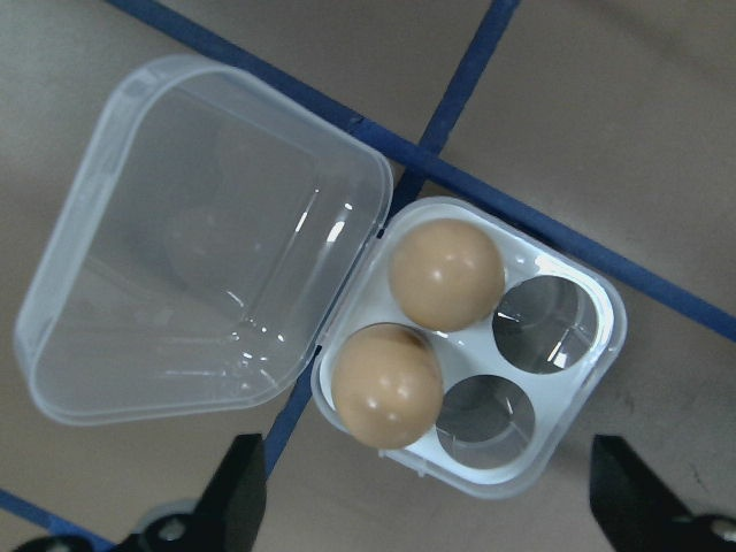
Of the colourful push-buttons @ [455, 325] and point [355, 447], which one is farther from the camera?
I can't spot any colourful push-buttons.
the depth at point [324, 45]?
The camera is 21.8 centimeters from point [324, 45].
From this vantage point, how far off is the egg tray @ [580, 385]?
About 21.1 centimeters from the camera.
